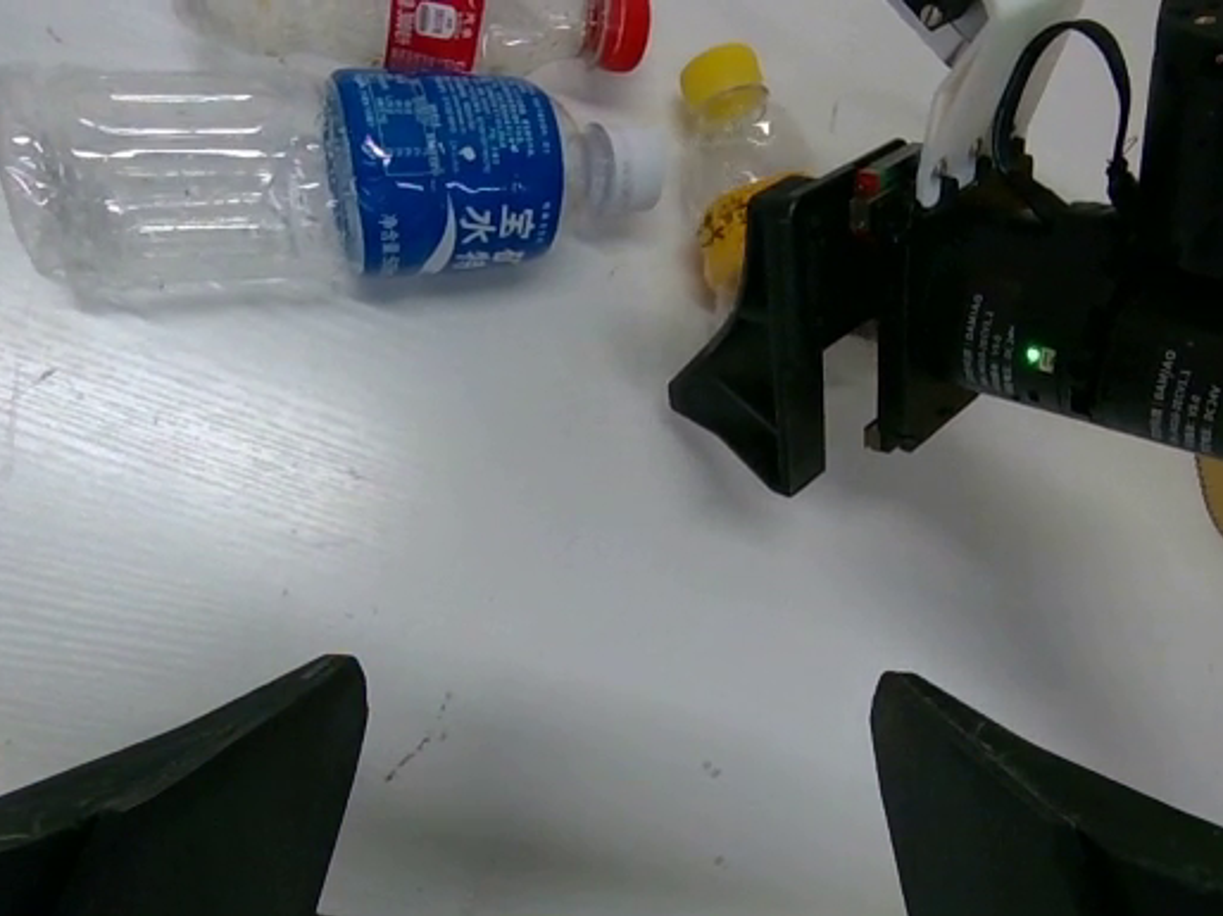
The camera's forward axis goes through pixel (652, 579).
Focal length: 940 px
> Using the camera axes x right, y down, z forward, what are the x, y, z coordinates of the bottle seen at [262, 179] in cm?
-14.0, -14.3, 33.2
